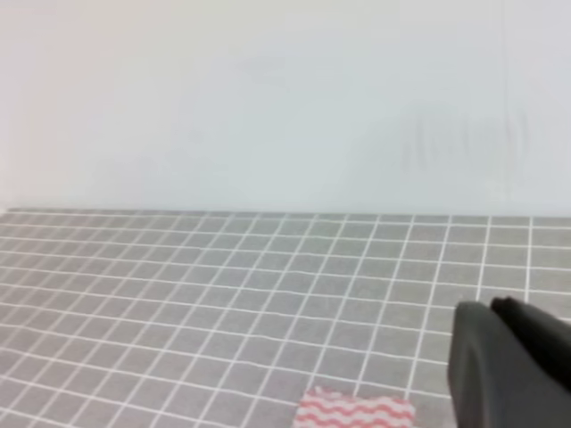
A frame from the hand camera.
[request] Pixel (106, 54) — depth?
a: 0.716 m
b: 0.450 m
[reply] a
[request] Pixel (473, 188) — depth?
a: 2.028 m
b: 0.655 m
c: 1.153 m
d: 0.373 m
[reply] b
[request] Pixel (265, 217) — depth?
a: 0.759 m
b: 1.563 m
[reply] a
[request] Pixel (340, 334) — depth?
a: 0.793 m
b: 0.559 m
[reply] b
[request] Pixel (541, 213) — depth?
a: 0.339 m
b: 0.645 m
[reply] b
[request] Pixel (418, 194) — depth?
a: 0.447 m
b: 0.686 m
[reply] b
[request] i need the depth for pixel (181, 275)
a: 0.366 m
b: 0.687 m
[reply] b
